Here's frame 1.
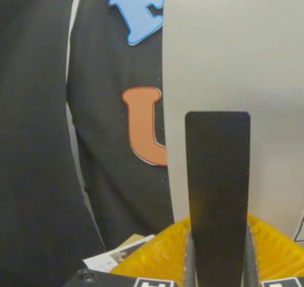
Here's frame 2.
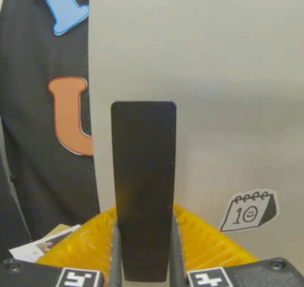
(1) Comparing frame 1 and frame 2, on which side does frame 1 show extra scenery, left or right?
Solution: Left
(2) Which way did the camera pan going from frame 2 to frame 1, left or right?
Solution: Left
